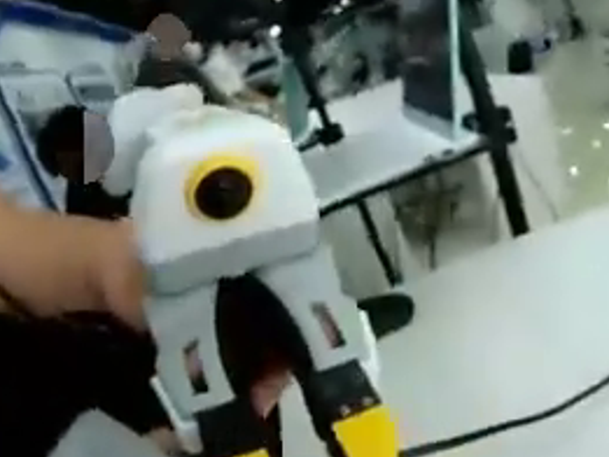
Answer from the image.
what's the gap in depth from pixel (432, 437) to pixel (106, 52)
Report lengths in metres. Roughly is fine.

2.95 metres

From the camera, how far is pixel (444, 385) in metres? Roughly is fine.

0.42 metres

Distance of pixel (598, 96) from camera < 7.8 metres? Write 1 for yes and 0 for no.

1

